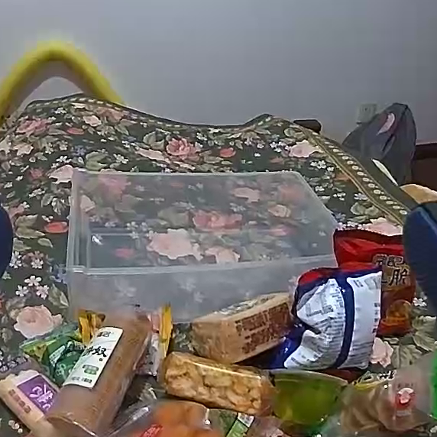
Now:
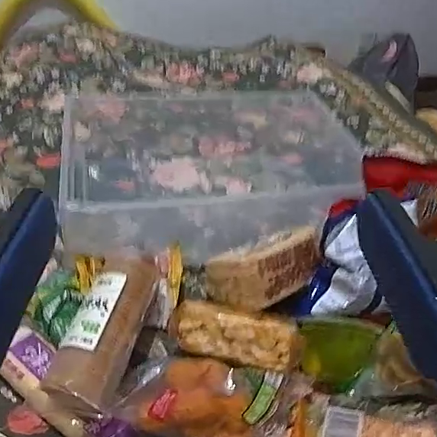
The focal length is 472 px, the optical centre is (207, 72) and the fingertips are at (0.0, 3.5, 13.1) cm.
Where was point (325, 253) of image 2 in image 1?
[296, 315]
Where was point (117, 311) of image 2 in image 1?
[113, 358]
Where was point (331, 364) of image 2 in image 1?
[300, 410]
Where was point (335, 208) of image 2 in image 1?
[306, 276]
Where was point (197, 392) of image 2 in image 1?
[179, 428]
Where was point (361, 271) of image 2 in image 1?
[328, 332]
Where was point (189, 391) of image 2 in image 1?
[172, 427]
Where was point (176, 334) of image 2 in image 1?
[163, 380]
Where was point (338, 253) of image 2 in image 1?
[308, 315]
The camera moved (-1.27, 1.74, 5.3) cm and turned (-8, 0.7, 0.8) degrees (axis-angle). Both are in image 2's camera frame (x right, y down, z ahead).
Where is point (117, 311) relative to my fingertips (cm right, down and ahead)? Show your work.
Match in image 1: (113, 358)
Lens distortion: too large to triangulate
Depth ≈ 24.9 cm
Right of the camera ≈ -5.3 cm
Down from the camera ≈ 14.1 cm
Offset = (right, down, depth) − fingertips = (-5.3, 14.1, 24.9) − (0.0, 3.5, 13.1) = (-5.3, 10.6, 11.8) cm
Between the fingers? no
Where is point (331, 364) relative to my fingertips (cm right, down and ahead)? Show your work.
Match in image 1: (300, 410)
Lens distortion: too large to triangulate
Depth ≈ 25.4 cm
Right of the camera ≈ 8.0 cm
Down from the camera ≈ 18.8 cm
Offset = (right, down, depth) − fingertips = (8.0, 18.8, 25.4) − (0.0, 3.5, 13.1) = (8.0, 15.3, 12.3) cm
Between the fingers? no
